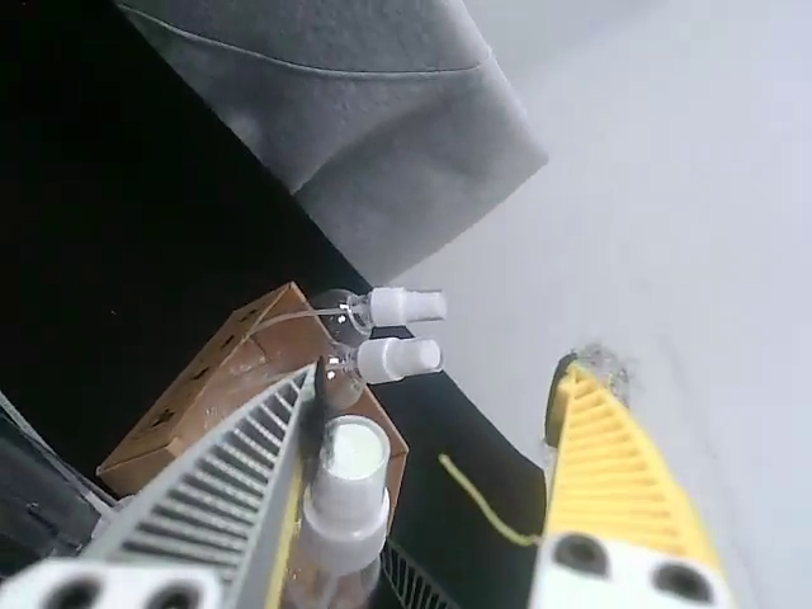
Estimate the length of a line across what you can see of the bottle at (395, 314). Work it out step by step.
Physical span ≈ 7.3 cm
Edges: (321, 319), (446, 312)
Span in pixels = √((446 - 321)² + (319 - 312)²) = 125 px
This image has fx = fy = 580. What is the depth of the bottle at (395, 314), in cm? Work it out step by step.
Distance = focal length · physical span / span in pixels = 580 · 7.3 / 125 = 33.9 cm
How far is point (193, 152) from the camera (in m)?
0.411
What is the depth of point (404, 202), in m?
0.519
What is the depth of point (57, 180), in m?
0.306
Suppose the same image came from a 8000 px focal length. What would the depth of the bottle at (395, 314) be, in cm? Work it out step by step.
Distance = focal length · physical span / span in pixels = 8000 · 7.3 / 125 = 467.2 cm
